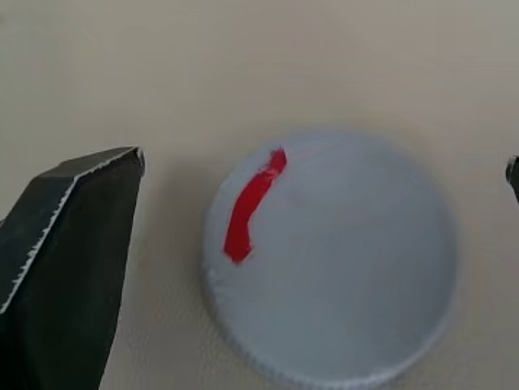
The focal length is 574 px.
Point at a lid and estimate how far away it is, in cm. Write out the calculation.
Pixel: (329, 257)
Edges: (202, 261), (457, 261)
Apparent span = 457 − 202 = 255 px
True span ≈ 4.5 cm
Depth = focal length × true span / apparent span = 574 × 4.5 / 255 = 10.1 cm
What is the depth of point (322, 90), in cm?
12.6
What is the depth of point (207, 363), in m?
0.096
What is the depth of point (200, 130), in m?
0.117
